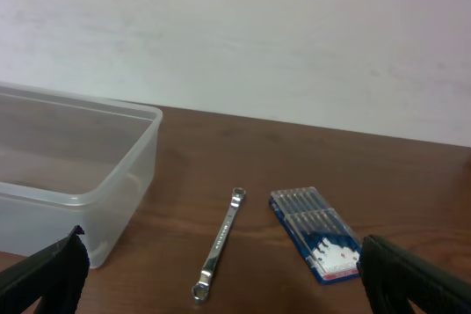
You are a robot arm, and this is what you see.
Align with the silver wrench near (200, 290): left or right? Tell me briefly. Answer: Left!
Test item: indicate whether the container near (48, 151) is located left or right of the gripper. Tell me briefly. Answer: Left for the container near (48, 151).
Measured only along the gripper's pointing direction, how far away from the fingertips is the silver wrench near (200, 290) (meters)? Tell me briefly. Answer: Around 0.116 m forward.
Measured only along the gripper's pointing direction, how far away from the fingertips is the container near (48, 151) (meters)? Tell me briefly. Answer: It's 0.301 m.
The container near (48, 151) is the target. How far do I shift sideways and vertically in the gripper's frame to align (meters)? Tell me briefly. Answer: It's 0.251 m left and 0.096 m down.
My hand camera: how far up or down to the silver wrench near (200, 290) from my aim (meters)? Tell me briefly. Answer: Move 0.154 m down.
